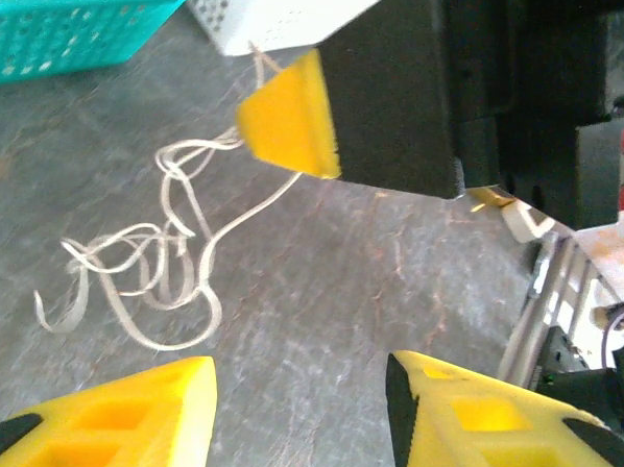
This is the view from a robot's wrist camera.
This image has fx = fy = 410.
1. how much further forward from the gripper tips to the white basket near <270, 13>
26.8 cm
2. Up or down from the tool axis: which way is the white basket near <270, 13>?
up
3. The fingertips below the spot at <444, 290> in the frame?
yes
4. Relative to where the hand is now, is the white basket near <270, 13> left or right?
left
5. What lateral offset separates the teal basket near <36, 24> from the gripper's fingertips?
left 12.9 cm
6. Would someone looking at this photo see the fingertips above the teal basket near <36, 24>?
no
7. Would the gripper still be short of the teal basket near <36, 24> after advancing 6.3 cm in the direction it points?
yes
